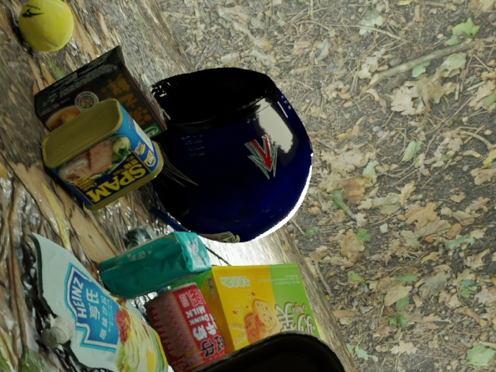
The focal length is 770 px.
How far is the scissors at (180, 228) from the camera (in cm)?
111.6
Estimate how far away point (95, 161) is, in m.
0.777
